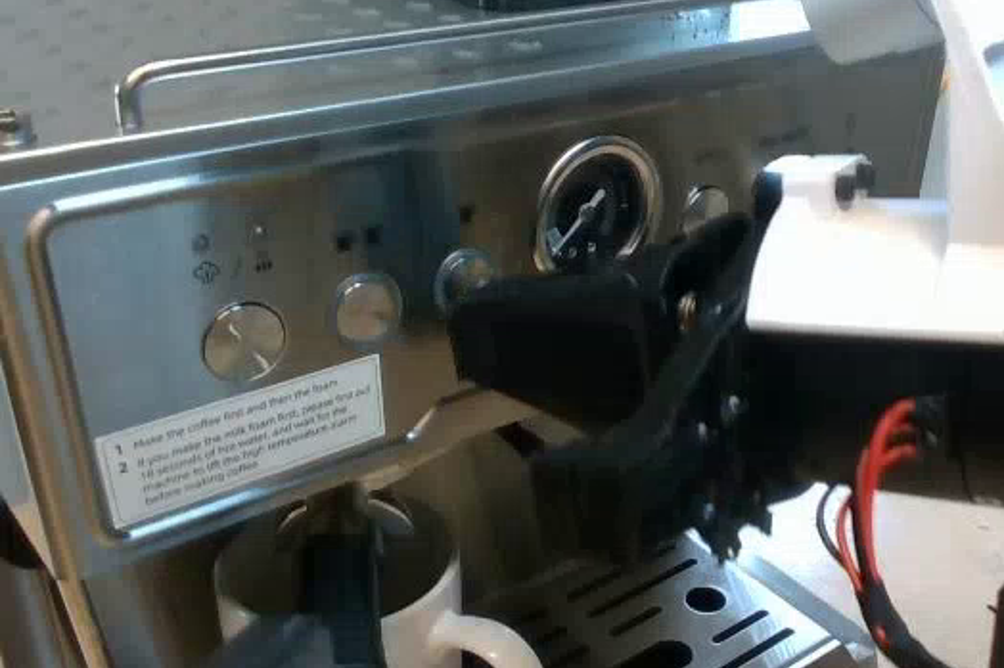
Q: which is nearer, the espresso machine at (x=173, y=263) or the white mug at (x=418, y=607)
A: The espresso machine
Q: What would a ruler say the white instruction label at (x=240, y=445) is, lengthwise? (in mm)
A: 68 mm
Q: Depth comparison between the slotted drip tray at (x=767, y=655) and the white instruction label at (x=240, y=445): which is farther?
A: The slotted drip tray
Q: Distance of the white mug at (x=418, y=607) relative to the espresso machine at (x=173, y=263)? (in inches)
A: 6.4 in
